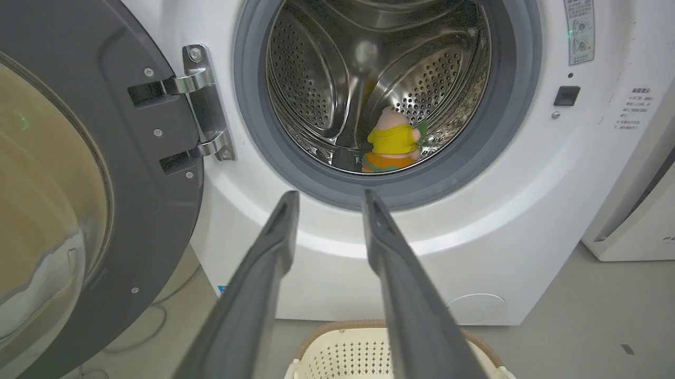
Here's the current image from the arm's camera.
[request] From where this photo was taken, how far away is pixel [185, 320]? A rough figure will do. Don't use digits.
[reply] fifty-nine centimetres
[request] Quick one: depth of pixel [500, 258]? A rough figure will do. Don't use digits.
[reply] thirty-nine centimetres
[request] Let me know the depth of pixel [230, 47]. A rough figure will do. Don't use digits.
[reply] twenty-eight centimetres
[request] Work out how far the washing machine seen at [527, 210] is from the camera's viewpoint. A rough figure will do. Don't use digits.
[reply] thirty-four centimetres
[request] The plush toy seen at [393, 142] further away than the cream basket seen at [342, 352]? (Y/N)
[reply] Y
[request] Measure the cream basket seen at [342, 352] to pixel [500, 258], straight line. A rough figure will do. Don't use digits.
[reply] thirty centimetres
[request] What's the distance to pixel [239, 28] from the camera position? A rough figure will do. Don't use digits.
[reply] twenty-seven centimetres
[request] What is the distance between the camera and pixel [336, 200]? A rough figure will do. Don't use digits.
[reply] thirty-eight centimetres
